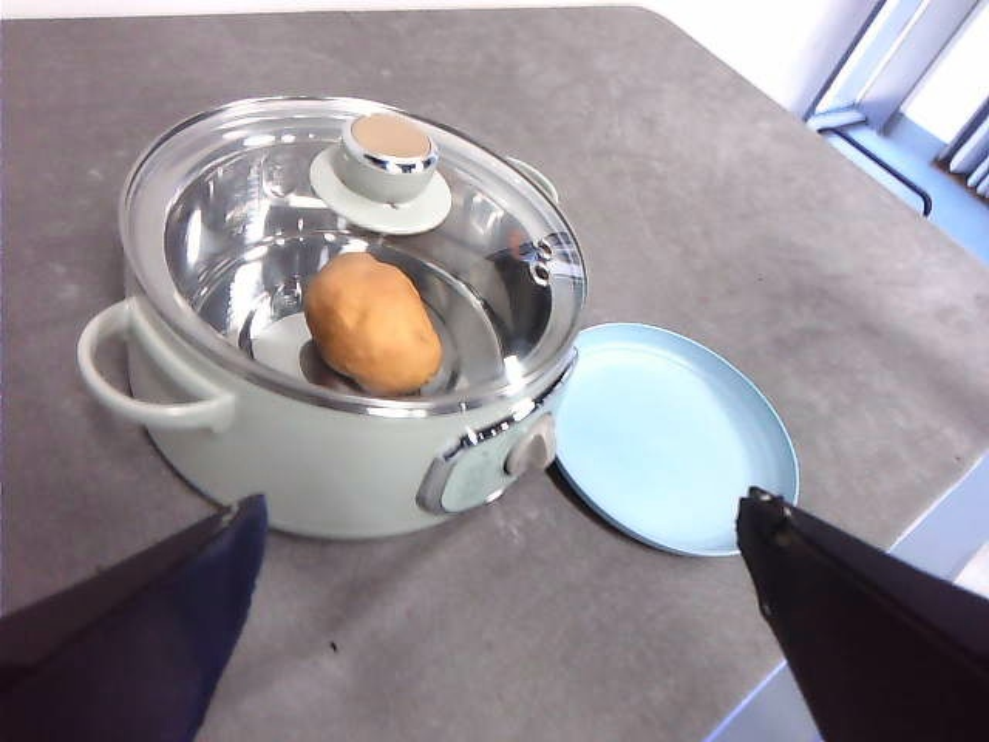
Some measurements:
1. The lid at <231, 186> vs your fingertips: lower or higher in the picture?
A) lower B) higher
B)
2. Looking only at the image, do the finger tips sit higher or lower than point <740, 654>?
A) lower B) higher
B)
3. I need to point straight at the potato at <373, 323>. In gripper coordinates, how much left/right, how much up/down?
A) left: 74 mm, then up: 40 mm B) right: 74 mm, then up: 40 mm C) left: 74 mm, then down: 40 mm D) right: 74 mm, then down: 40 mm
C)
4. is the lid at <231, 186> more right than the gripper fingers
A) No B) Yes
A)
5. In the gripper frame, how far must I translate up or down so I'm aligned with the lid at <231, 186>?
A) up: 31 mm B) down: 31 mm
A)
